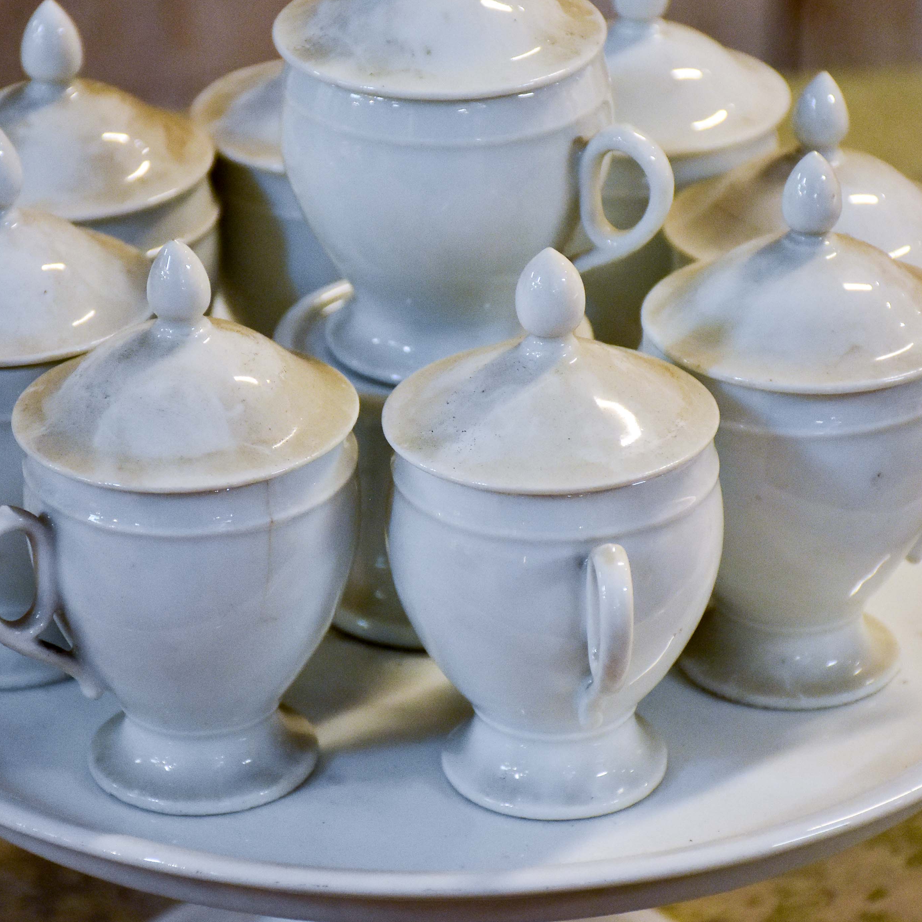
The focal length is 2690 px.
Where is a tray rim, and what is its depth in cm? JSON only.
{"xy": [461, 881], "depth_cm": 47.5}
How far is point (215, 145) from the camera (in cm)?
59.6
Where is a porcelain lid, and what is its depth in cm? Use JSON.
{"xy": [182, 399], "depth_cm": 48.0}
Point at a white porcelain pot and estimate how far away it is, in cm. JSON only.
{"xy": [184, 544], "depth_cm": 47.7}
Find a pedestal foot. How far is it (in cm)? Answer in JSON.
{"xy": [204, 766], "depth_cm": 51.3}
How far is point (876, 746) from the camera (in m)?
0.529
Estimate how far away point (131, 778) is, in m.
0.513
